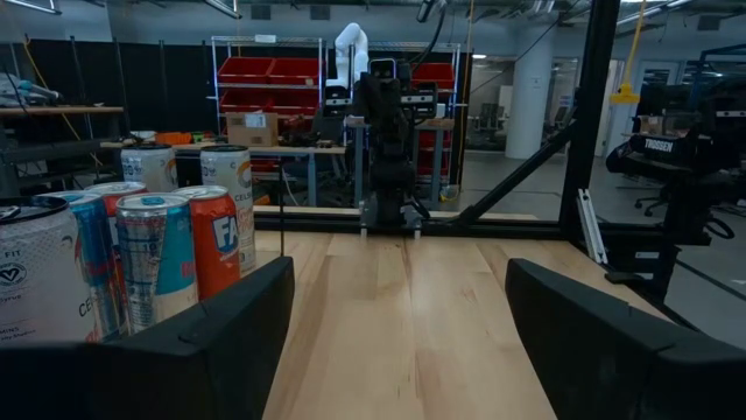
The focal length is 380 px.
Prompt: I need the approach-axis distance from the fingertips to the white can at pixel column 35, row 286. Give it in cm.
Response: I'd say 6.1 cm.

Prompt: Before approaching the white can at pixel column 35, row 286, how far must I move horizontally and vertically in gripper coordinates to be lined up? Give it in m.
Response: Shift 0.176 m to the left and 0.040 m down.

